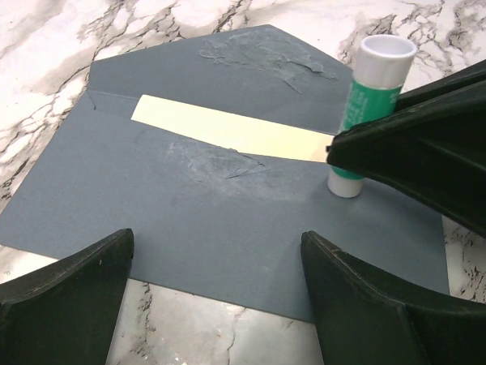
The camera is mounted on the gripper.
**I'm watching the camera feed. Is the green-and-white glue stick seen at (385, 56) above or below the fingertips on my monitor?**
Above

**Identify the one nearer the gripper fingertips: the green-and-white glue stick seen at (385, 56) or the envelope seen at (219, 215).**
The envelope

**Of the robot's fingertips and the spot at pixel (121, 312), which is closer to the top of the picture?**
The robot's fingertips

